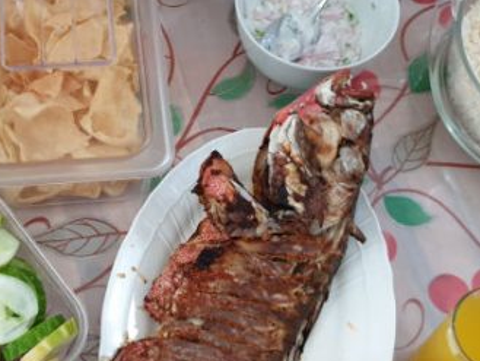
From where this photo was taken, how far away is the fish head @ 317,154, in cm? Roughly 70.3 centimetres.
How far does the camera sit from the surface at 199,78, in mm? Roughly 820 millimetres.
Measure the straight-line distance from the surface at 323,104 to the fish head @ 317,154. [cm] Around 3.2 centimetres, point to point.
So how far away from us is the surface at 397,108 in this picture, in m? Depth: 0.807 metres.
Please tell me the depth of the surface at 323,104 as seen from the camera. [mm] Looks like 702 millimetres.
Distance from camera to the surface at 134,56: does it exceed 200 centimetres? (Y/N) N
